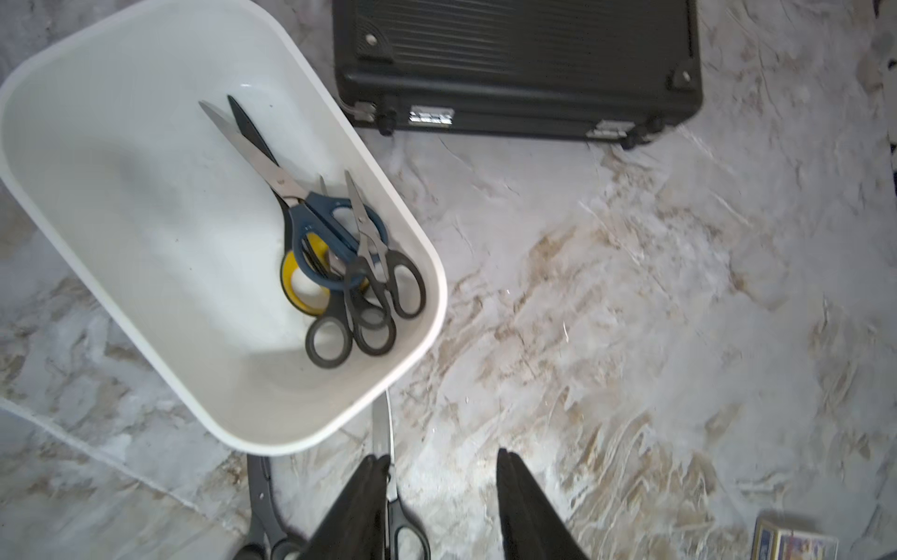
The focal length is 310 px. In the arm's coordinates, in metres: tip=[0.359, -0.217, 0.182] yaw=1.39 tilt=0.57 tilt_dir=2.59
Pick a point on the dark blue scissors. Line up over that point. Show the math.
Dark blue scissors: pixel (313, 206)
Going straight down, the gripper lands at: (397, 366)
Gap right in the image ≈ -0.063 m
Gap up in the image ≈ 0.111 m
Image right, in the arm's axes = (cos(yaw), sin(yaw)) = (cos(1.39), sin(1.39)) = (0.180, 0.984)
Image up, in the arm's axes = (-sin(yaw), cos(yaw)) = (-0.984, 0.180)
Move = gap right · image right + gap up · image up = -0.063 · (0.180, 0.984) + 0.111 · (-0.984, 0.180) = (-0.121, -0.042) m
Goal = tip + move = (0.359, -0.217) + (-0.121, -0.042) = (0.238, -0.259) m
Length of the move = √((-0.121)² + (-0.042)²) = 0.128 m
Lined up before the move (within 0.02 m)? 0.128 ≥ 0.02, so no
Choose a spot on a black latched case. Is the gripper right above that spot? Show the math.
Black latched case: pixel (562, 68)
Going straight down, the gripper lands at: (397, 366)
Gap right in the image ≈ 0.111 m
Gap up in the image ≈ 0.206 m
Image right, in the arm's axes = (cos(yaw), sin(yaw)) = (cos(1.39), sin(1.39)) = (0.180, 0.984)
Image up, in the arm's axes = (-sin(yaw), cos(yaw)) = (-0.984, 0.180)
Move = gap right · image right + gap up · image up = 0.111 · (0.180, 0.984) + 0.206 · (-0.984, 0.180) = (-0.183, 0.146) m
Goal = tip + move = (0.359, -0.217) + (-0.183, 0.146) = (0.176, -0.071) m
Length of the move = √((-0.183)² + 0.146²) = 0.234 m
Lined up (within 0.02 m)? 0.234 ≥ 0.02, so no
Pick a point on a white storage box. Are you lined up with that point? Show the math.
White storage box: pixel (145, 197)
Going straight down, the gripper lands at: (397, 366)
Gap right in the image ≈ -0.179 m
Gap up in the image ≈ 0.119 m
Image right, in the arm's axes = (cos(yaw), sin(yaw)) = (cos(1.39), sin(1.39)) = (0.180, 0.984)
Image up, in the arm's axes = (-sin(yaw), cos(yaw)) = (-0.984, 0.180)
Move = gap right · image right + gap up · image up = -0.179 · (0.180, 0.984) + 0.119 · (-0.984, 0.180) = (-0.149, -0.155) m
Goal = tip + move = (0.359, -0.217) + (-0.149, -0.155) = (0.210, -0.372) m
Length of the move = √((-0.149)² + (-0.155)²) = 0.215 m
Lined up (within 0.02 m)? 0.215 ≥ 0.02, so no
